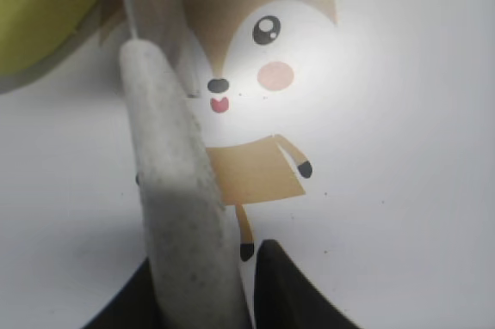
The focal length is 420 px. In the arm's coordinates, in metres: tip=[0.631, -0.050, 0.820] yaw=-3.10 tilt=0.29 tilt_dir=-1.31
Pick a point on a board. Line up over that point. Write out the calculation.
Board: pixel (426, 215)
Spot straight below the gripper: (217, 278)
Error right in the picture: about 0.077 m
Error up in the picture: about 0.010 m
Picture right, in the arm's axes = (cos(yaw), sin(yaw)) = (cos(-3.10), sin(-3.10)) = (-0.999, -0.042)
Picture up, in the arm's axes = (-sin(yaw), cos(yaw)) = (0.042, -0.999)
Move = error right * picture right + error up * picture up = 0.077 * (-0.999, -0.042) + 0.010 * (0.042, -0.999) = (-0.077, -0.013) m
New position = tip + move = (0.631, -0.050) + (-0.077, -0.013) = (0.554, -0.063) m
Length of the move = sqrt((-0.077)^2 + (-0.013)^2) = 0.078 m
Lined up already (within 0.02 m)? 0.078 >= 0.02, so no
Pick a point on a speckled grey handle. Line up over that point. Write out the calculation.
Speckled grey handle: pixel (181, 231)
Spot straight below the gripper: (217, 278)
Error right in the picture: about -0.005 m
Error up in the picture: about 0.022 m
Picture right, in the arm's axes = (cos(yaw), sin(yaw)) = (cos(-3.10), sin(-3.10)) = (-0.999, -0.042)
Picture up, in the arm's axes = (-sin(yaw), cos(yaw)) = (0.042, -0.999)
Move = error right * picture right + error up * picture up = -0.005 * (-0.999, -0.042) + 0.022 * (0.042, -0.999) = (0.006, -0.022) m
New position = tip + move = (0.631, -0.050) + (0.006, -0.022) = (0.637, -0.072) m
Length of the move = sqrt(0.006^2 + (-0.022)^2) = 0.023 m
Lined up already (within 0.02 m)? 0.023 >= 0.02, so no
